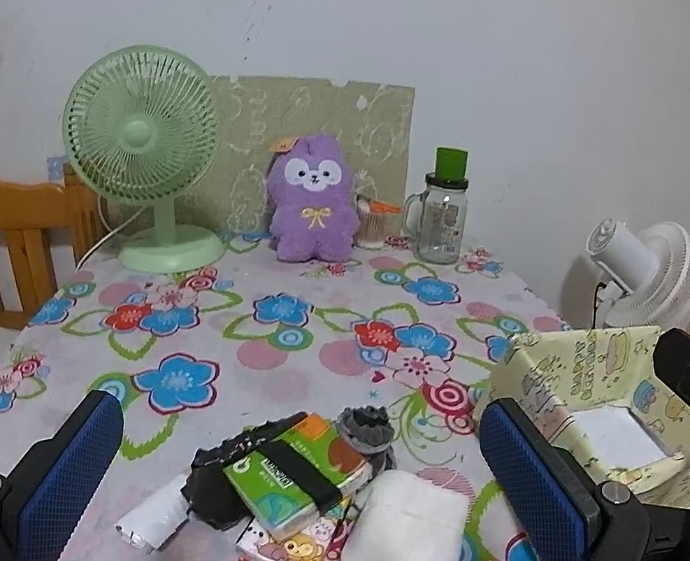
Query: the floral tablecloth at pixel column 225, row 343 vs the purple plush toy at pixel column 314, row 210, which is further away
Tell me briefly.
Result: The purple plush toy is the farther one.
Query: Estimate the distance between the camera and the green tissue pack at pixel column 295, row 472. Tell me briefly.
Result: About 236 millimetres.
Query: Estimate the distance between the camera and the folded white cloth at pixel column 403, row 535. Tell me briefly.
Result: It's 232 millimetres away.
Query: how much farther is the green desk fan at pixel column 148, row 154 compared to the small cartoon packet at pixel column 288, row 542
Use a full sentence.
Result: The green desk fan at pixel column 148, row 154 is 264 millimetres farther back.
